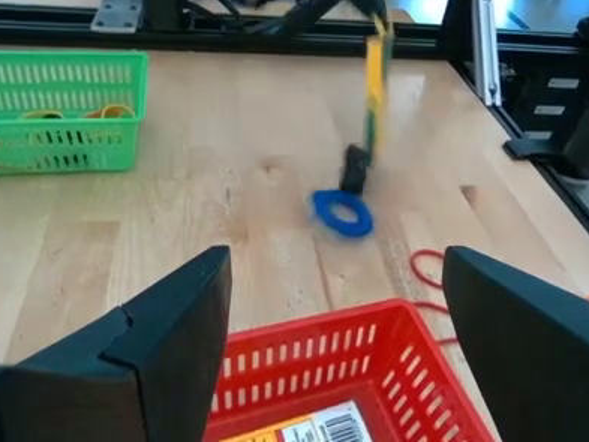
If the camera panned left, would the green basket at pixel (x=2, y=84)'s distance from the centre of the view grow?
No.
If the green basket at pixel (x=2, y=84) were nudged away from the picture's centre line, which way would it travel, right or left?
Left.
